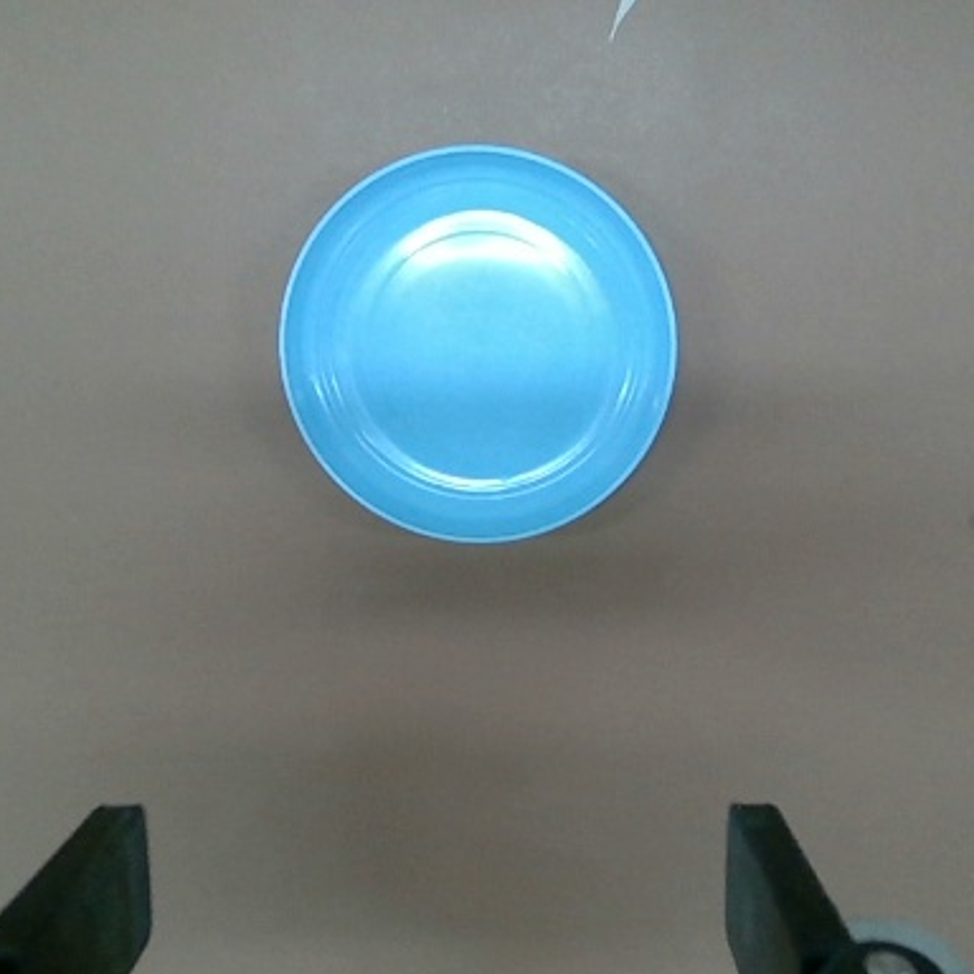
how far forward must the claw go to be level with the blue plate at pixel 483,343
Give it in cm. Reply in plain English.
35.5cm in the pointing direction.

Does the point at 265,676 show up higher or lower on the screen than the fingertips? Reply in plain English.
In the image, the point at 265,676 appears higher than the fingertips.

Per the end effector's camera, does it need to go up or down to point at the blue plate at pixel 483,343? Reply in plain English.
The gripper should go up.

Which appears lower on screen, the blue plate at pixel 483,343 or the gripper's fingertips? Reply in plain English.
In the photo, the gripper's fingertips appear lower than the blue plate at pixel 483,343.

